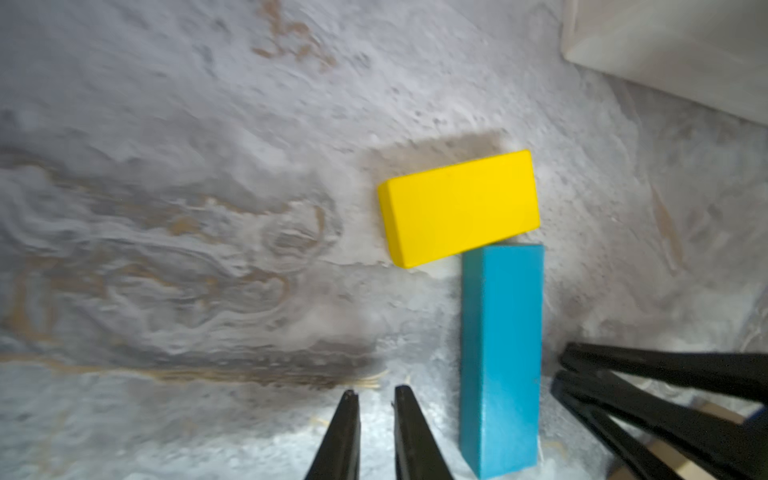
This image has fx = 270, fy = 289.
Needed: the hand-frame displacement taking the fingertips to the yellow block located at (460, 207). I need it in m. right: 0.030, up: 0.056 and forward: 0.029
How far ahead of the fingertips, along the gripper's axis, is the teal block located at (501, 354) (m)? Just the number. 0.013
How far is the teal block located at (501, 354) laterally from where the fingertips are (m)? right: 0.048
